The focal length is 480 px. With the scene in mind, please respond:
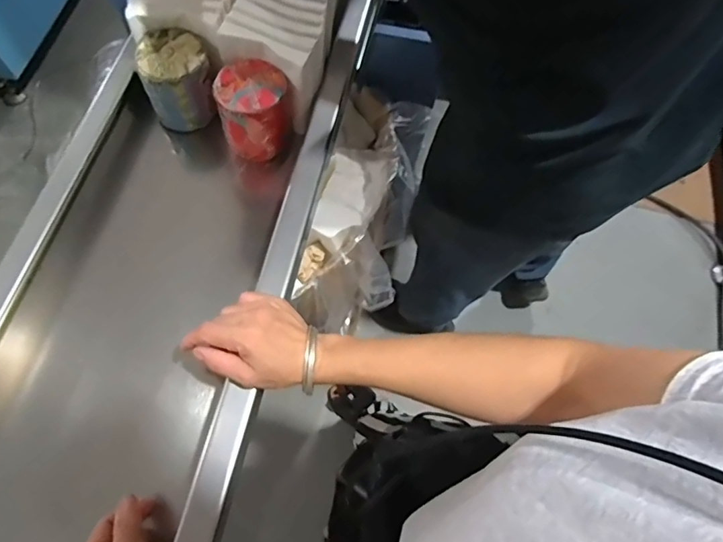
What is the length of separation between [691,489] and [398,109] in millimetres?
778

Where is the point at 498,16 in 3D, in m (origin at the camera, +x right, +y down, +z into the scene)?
(0.105, -0.200, 0.389)

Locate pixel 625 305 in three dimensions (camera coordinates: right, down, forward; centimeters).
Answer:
(75.4, 10.0, 148.0)

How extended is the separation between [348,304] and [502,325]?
0.713 m

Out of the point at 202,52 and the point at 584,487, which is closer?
the point at 584,487

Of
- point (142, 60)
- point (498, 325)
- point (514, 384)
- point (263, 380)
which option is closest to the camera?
point (514, 384)

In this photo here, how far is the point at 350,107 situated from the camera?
0.955 m

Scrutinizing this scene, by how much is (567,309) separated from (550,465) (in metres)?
1.319

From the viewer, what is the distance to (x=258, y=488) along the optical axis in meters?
1.216

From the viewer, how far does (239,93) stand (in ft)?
1.769

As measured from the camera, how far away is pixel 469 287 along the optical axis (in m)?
0.972

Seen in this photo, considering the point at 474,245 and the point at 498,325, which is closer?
the point at 474,245

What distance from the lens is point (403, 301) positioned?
4.067ft

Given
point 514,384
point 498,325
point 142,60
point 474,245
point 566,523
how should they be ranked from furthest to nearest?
point 498,325, point 474,245, point 142,60, point 514,384, point 566,523

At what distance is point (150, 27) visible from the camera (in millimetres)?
566

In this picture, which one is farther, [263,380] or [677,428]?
[263,380]

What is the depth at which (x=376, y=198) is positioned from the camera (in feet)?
2.970

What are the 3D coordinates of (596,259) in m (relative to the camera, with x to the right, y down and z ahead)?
(0.690, -0.034, 1.509)

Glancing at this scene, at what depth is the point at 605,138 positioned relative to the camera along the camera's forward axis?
20.00 inches

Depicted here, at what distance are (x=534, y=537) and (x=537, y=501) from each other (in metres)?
0.020

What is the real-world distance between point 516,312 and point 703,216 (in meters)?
0.678

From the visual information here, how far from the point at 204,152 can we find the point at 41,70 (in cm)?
151.7

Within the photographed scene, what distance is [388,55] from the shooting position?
87.5cm
